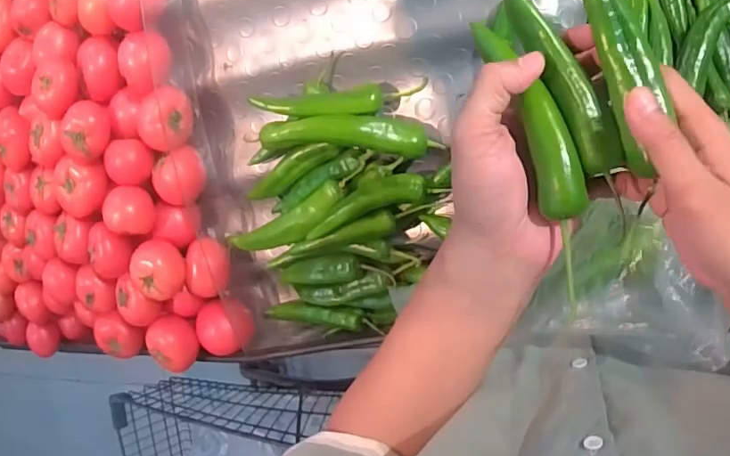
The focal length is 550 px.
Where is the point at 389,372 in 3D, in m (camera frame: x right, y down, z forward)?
(0.012, 0.091, 0.347)

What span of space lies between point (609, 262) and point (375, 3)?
1.098 feet

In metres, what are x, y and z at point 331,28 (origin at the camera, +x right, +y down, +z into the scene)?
(-0.044, -0.199, 0.543)

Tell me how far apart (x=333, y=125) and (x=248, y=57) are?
14.5cm

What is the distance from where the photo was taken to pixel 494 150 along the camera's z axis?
0.275 m

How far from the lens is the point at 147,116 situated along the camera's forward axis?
573 mm

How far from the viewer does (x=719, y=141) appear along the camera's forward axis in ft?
0.764

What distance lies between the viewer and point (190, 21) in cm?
58.4

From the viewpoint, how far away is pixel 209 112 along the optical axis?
2.102ft

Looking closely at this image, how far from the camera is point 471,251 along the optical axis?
11.60 inches

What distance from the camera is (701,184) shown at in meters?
0.222

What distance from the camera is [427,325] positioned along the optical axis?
0.326 metres

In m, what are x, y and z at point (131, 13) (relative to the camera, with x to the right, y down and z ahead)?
(-0.266, -0.208, 0.517)

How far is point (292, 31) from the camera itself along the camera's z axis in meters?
0.562
